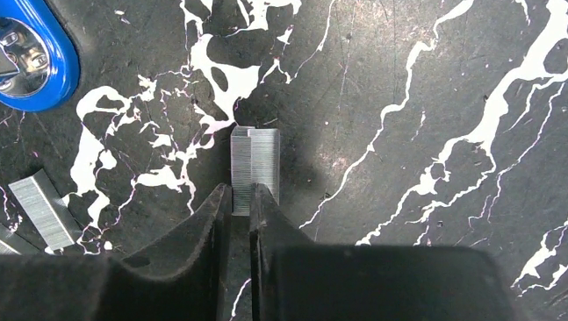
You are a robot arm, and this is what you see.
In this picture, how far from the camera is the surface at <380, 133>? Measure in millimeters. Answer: 152
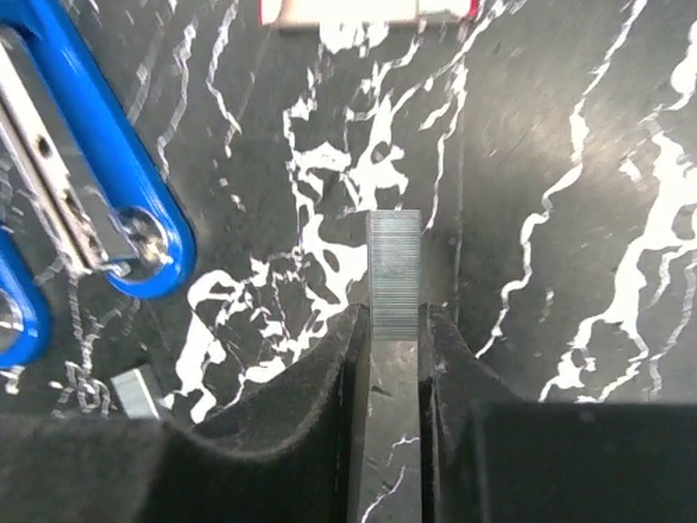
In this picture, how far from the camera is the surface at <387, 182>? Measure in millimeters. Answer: 216
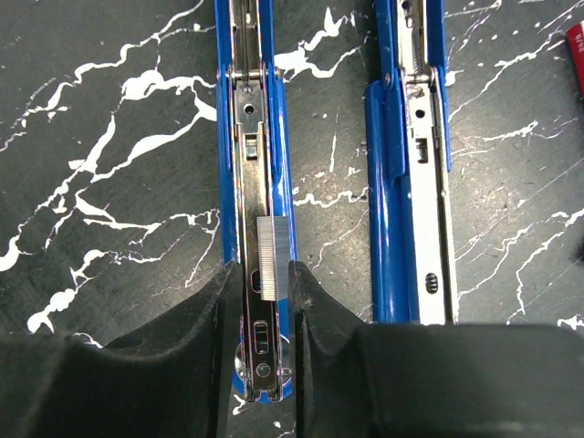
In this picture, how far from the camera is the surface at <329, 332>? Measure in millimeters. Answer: 80
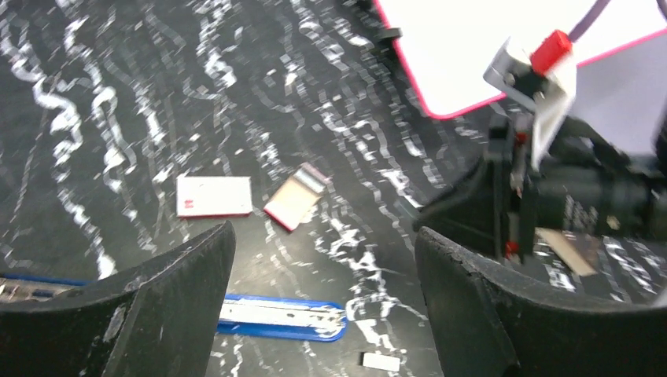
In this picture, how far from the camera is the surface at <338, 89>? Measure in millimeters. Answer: 459
